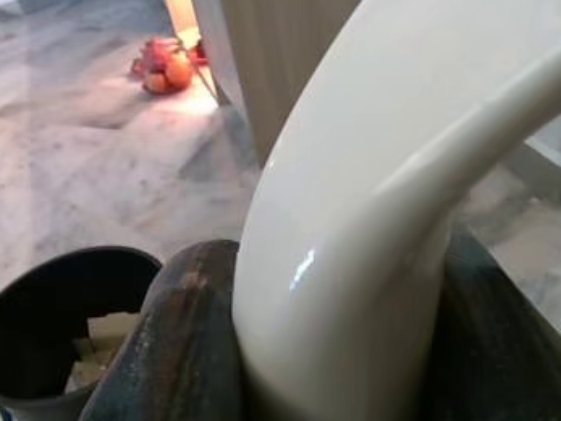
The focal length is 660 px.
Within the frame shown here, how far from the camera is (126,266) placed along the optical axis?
93.1 cm

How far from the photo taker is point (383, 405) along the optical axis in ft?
0.212

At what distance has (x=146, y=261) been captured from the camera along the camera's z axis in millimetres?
895

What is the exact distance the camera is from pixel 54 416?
0.744 metres

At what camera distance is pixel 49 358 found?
0.948 meters

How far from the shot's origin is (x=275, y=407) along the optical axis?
0.066 meters

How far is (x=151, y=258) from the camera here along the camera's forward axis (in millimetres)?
889

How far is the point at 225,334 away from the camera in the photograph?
0.070m

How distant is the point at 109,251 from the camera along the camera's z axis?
928 millimetres
